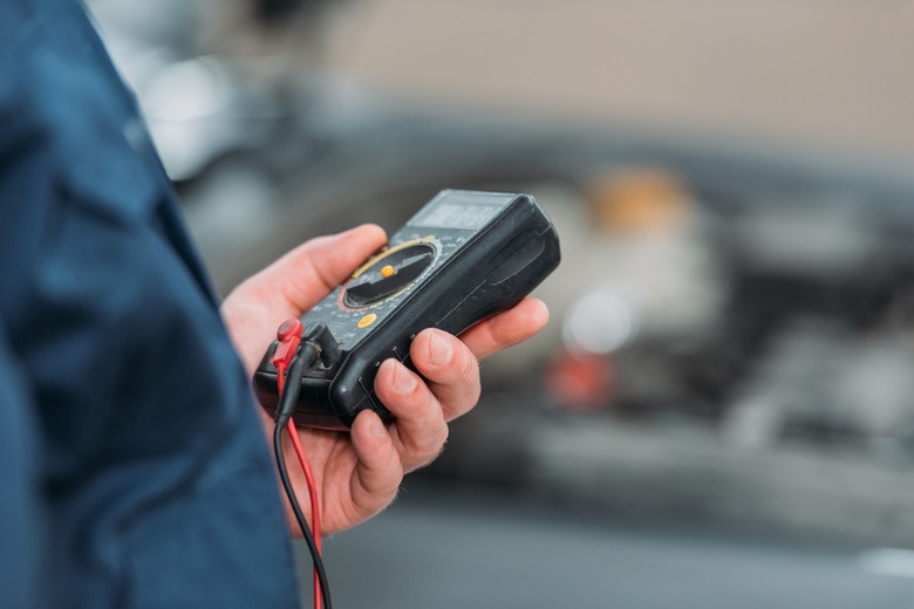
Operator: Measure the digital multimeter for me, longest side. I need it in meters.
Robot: It comes to about 0.130 m.
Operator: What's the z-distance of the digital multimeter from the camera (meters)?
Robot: The digital multimeter sits about 0.521 m away.
